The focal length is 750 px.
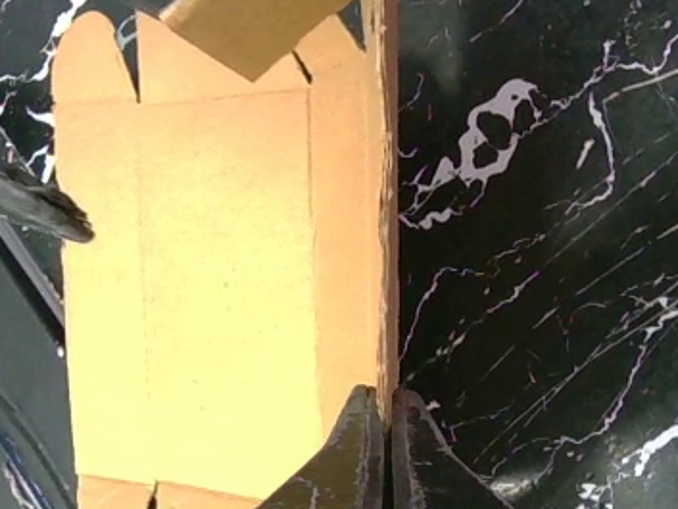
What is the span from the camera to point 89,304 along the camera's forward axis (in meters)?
0.320

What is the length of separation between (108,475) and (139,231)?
0.107 m

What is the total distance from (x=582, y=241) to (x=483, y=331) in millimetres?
51

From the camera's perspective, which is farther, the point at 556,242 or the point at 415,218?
the point at 415,218

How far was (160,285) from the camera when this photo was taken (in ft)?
1.013

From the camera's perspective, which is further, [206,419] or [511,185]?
[206,419]

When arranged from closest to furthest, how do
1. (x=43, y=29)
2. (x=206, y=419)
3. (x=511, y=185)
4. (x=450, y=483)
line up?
(x=450, y=483)
(x=511, y=185)
(x=206, y=419)
(x=43, y=29)

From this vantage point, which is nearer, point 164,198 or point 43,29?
point 164,198

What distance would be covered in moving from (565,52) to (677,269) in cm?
8.9

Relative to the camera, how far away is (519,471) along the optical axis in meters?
0.279

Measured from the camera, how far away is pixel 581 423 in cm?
27.0

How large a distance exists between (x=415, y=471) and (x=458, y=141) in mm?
213

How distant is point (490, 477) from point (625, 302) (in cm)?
8.5

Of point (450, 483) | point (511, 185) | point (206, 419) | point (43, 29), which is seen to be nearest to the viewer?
point (450, 483)

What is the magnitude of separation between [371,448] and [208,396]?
8.16 inches

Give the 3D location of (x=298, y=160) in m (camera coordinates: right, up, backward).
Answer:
(-0.014, 0.034, -0.280)

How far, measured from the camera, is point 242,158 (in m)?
0.290

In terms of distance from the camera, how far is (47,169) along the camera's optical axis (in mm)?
386

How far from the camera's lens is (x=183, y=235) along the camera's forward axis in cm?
30.3

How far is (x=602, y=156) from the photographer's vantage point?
0.271m

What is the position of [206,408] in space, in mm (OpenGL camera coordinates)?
(-53, -62, -305)

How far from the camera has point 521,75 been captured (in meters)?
0.285

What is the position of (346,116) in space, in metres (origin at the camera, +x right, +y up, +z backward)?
(0.003, 0.048, -0.270)
